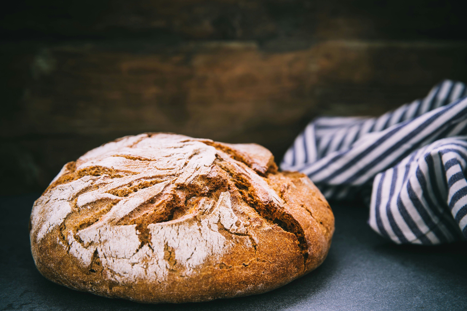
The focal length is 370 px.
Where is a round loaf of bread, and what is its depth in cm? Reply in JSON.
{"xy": [179, 221], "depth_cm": 26.0}
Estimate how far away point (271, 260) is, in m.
0.271
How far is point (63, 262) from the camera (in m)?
0.267
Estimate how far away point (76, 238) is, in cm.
26.5
